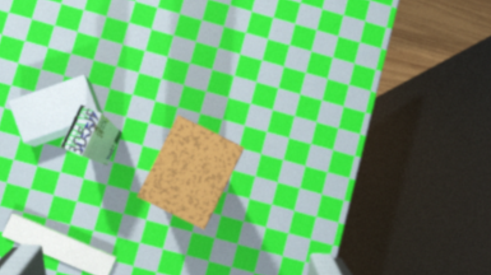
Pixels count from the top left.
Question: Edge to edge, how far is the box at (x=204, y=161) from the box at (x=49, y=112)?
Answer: 89 millimetres

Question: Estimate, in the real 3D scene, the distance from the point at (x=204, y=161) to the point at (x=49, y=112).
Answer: 225 millimetres

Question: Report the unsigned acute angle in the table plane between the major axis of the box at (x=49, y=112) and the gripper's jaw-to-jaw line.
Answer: 23°

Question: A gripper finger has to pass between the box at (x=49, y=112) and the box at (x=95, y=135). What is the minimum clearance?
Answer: 5 millimetres

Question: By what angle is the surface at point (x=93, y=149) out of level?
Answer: 90°

